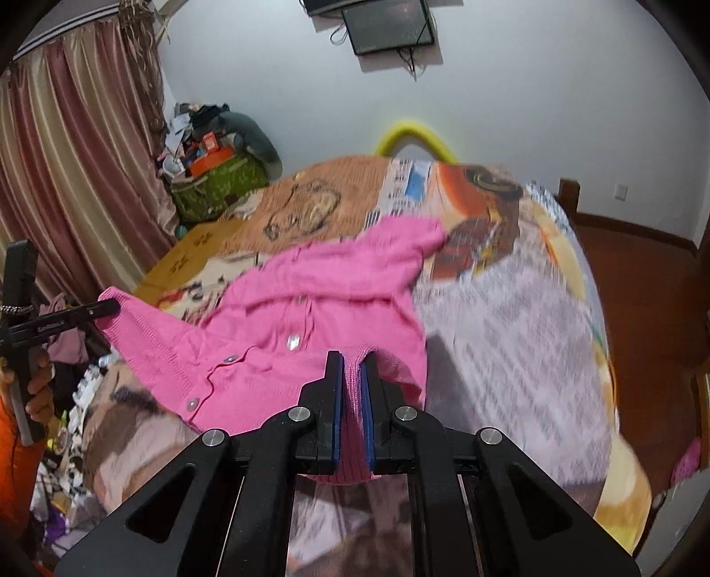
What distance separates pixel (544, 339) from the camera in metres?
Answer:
0.209 m.
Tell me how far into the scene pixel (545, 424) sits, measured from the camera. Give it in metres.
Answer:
0.162 m.
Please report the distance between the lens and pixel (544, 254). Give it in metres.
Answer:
0.363 m.
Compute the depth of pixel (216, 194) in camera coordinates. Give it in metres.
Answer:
1.425 m.
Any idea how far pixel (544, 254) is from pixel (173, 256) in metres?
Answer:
1.073 m.
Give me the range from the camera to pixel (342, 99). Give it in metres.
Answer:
1.199 m.
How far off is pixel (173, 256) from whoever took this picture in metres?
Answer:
0.846 m.
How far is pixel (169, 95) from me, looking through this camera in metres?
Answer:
1.380 m.
